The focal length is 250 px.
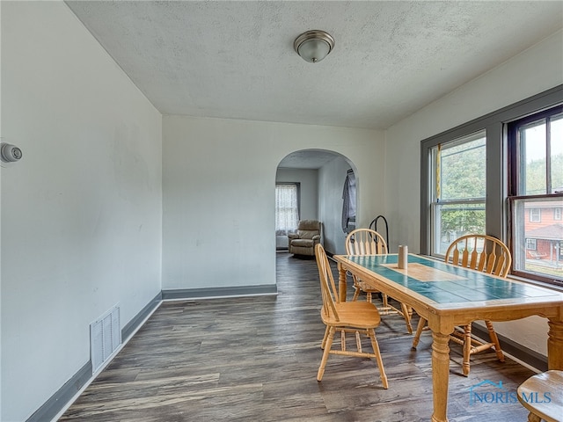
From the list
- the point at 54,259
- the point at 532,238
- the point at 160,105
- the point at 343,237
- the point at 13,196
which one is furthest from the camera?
the point at 343,237

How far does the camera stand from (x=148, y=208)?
9.62 ft

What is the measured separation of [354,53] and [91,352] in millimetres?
3039

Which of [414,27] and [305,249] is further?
[305,249]

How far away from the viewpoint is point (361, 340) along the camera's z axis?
7.72 feet

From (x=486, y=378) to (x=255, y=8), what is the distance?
9.78 feet

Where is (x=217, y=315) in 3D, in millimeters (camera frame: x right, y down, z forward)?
(-741, 1212, 2924)

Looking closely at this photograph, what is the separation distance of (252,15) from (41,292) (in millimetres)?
2070

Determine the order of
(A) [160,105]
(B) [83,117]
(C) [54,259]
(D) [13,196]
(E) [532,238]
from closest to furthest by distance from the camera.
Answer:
(D) [13,196] → (C) [54,259] → (B) [83,117] → (E) [532,238] → (A) [160,105]

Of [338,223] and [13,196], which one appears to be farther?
[338,223]

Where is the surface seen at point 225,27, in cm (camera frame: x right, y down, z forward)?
(-39, -129, 177)

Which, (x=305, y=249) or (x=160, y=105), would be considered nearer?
(x=160, y=105)

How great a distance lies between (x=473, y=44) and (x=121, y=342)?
3811 mm

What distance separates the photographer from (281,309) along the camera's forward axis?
121 inches

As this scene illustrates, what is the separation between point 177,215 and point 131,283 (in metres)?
1.18

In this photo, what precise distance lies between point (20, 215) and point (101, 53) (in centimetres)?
145

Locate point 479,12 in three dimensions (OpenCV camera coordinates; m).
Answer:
(1.28, -1.28, 1.63)

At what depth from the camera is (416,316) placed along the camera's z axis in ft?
9.64

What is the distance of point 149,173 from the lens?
2.97 meters

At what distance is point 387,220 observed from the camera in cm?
399

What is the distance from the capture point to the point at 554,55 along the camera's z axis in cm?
181

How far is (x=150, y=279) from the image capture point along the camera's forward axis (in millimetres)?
3035

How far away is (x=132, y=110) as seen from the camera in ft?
8.29
